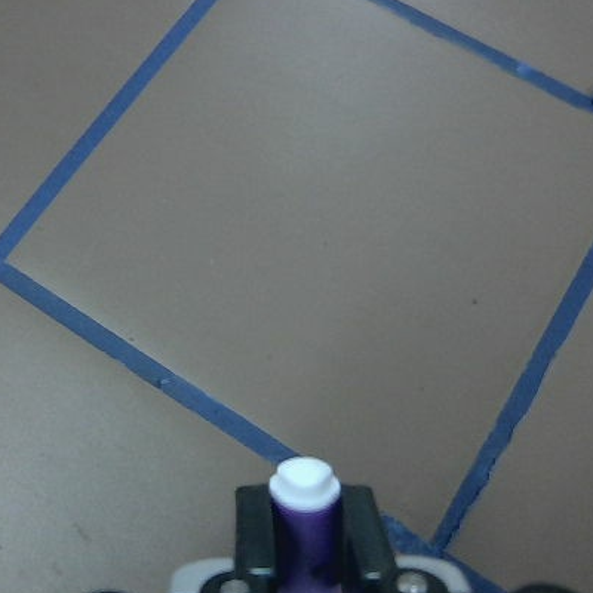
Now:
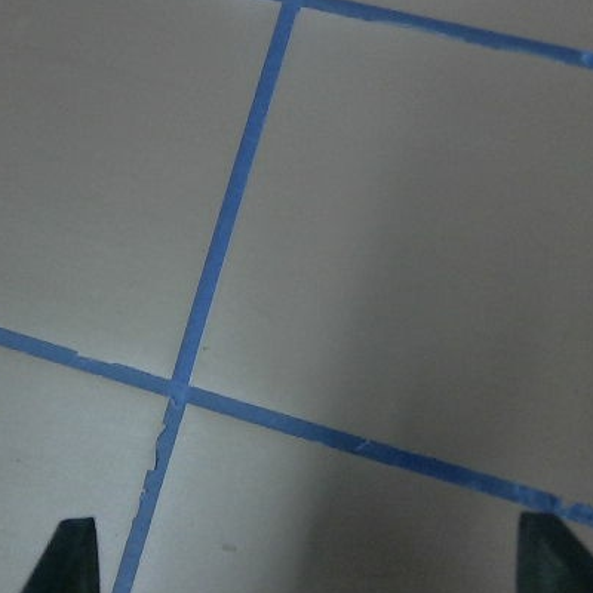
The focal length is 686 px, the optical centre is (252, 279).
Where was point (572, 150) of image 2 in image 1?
[485, 146]
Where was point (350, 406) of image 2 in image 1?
[170, 335]
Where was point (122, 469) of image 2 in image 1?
out of view
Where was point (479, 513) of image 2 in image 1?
hidden
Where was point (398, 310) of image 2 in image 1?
[257, 249]
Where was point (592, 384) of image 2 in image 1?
[443, 388]
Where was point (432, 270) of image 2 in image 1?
[306, 219]
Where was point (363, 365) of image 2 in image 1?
[201, 295]
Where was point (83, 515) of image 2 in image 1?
out of view
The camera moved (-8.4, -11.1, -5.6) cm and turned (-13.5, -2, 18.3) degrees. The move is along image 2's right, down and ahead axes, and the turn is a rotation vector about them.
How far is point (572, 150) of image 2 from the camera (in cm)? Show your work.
Same point in image 1: (485, 146)
Lens distortion: small
Without the rotation = (485, 146) rotated by (13.5, 2, -18.3) degrees = (448, -114)
Shift in y = -114 - 150 = -264 px
Pixels from centre = -114 - 279 = -393 px
Depth = (focal length * move down - pixels from centre * move ahead) / shift = (686 * (-11.1) - (-393) * (-5.6)) / (-264) = (-7614.6 - 2200.8) / (-264) = -9815.4 / (-264) = 37.2 cm
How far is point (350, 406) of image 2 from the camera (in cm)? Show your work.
Same point in image 1: (170, 335)
Lens distortion: small
Without the rotation = (170, 335) rotated by (13.5, 2, -18.3) degrees = (190, 195)
Shift in y = 195 - 406 = -211 px
Pixels from centre = 195 - 279 = -84 px
Depth = (focal length * move down - pixels from centre * move ahead) / shift = (686 * (-11.1) - (-84) * (-5.6)) / (-211) = (-7614.6 - 470.4) / (-211) = -8085 / (-211) = 38.3 cm
